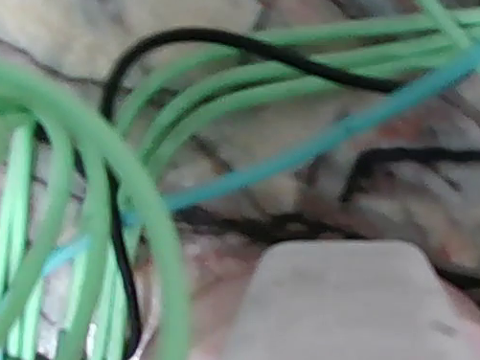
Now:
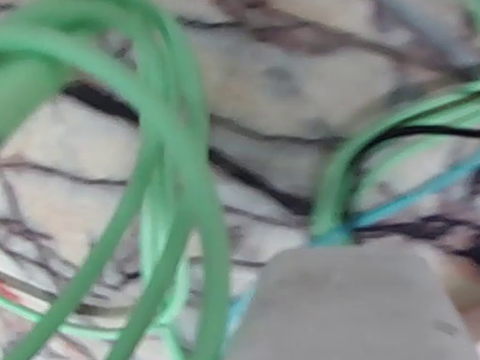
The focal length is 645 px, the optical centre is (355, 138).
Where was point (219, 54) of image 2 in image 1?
out of view
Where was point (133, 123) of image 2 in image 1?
out of view
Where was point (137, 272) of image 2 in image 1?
out of view
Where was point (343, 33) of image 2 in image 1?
out of view
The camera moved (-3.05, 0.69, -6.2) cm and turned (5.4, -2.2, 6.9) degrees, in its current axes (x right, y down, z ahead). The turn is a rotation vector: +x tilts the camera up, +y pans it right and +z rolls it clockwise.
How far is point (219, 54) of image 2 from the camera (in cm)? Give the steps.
In image 1: out of view, so can't triangulate
Estimated depth ≈ 19.1 cm
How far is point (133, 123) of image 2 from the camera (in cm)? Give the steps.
In image 1: out of view, so can't triangulate
Estimated depth ≈ 18.8 cm
